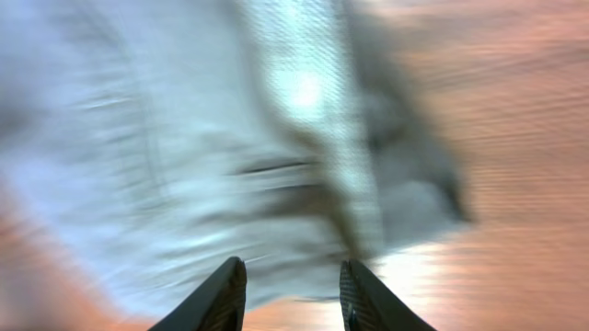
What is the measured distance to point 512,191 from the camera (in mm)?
166

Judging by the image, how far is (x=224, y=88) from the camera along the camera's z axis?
0.18m

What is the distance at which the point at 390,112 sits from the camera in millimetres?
162

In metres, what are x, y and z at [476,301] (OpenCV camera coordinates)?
(0.126, 0.094, 0.202)

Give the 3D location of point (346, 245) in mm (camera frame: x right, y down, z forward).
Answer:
(38, 56, 206)

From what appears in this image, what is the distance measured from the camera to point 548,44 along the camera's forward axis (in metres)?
0.13

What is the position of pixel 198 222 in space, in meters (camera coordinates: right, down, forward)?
(-0.071, 0.045, 0.227)

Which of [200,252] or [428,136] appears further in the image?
[200,252]

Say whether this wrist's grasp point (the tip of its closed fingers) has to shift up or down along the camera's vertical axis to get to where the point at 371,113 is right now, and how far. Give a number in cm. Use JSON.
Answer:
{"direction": "up", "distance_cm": 6.3}

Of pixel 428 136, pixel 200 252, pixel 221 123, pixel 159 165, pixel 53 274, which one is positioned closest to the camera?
pixel 428 136

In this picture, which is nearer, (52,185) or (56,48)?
(56,48)

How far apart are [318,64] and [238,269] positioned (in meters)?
0.12

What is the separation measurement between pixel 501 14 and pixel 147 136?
211 mm

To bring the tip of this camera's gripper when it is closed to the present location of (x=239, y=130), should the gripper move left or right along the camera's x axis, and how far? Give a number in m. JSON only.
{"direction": "left", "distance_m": 0.032}

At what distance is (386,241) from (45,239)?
30.8cm

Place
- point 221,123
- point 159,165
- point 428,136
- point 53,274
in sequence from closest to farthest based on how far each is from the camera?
point 428,136 → point 221,123 → point 159,165 → point 53,274

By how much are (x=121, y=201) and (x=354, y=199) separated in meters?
0.18

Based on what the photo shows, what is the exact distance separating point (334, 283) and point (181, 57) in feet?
0.61

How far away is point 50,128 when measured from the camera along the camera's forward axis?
22.0 centimetres

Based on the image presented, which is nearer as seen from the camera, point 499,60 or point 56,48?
point 499,60

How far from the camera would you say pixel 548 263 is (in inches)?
7.04

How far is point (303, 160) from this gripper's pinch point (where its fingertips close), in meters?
0.10

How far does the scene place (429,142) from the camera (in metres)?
0.16

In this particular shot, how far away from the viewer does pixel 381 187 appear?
0.18 meters

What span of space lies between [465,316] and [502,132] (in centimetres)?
13.8

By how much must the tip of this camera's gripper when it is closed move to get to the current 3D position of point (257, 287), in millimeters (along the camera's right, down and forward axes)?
(-28, 65, 147)

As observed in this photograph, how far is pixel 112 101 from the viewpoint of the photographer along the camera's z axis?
19.8 cm
